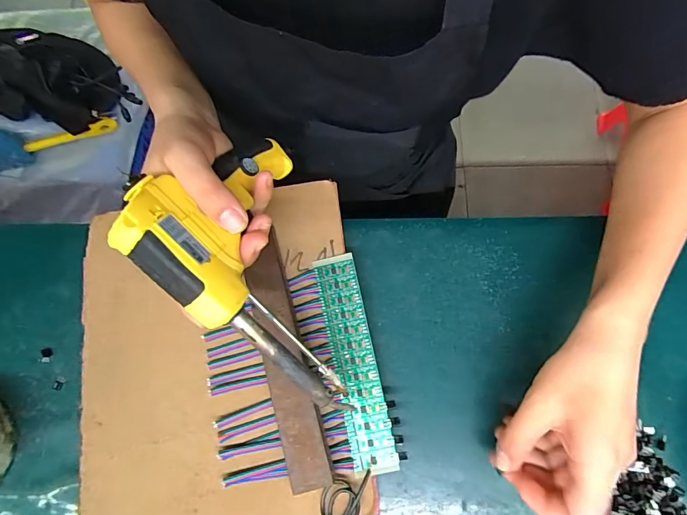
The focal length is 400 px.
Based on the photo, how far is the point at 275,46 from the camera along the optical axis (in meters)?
0.25

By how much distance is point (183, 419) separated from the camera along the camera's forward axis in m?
0.31

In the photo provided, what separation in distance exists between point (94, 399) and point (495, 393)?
31.4 centimetres

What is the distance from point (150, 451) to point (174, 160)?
0.718ft

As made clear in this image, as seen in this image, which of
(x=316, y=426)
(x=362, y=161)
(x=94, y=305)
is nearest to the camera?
(x=316, y=426)

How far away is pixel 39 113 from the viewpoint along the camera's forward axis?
2.577ft

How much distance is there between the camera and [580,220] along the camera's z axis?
13.52 inches

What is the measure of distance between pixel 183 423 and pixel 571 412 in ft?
0.88

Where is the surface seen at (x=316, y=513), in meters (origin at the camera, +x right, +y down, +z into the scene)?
(-0.019, 0.184, 0.291)

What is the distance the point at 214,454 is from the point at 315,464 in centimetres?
8.1

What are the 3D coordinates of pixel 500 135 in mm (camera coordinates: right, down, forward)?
(460, -359, 1180)

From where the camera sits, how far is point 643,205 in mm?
285

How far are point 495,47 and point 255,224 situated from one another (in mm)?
195

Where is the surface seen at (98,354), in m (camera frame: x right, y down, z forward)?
(-0.193, 0.076, 0.321)

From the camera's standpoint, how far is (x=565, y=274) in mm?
338

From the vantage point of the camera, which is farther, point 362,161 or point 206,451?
point 362,161

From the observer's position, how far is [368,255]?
34.8cm

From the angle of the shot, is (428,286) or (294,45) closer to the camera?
(294,45)

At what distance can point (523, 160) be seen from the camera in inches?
45.76

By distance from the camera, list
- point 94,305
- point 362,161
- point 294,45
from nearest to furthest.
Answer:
point 294,45, point 94,305, point 362,161

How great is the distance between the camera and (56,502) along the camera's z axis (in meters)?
0.32

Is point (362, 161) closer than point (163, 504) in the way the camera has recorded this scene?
No

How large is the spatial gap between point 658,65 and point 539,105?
108.1 centimetres
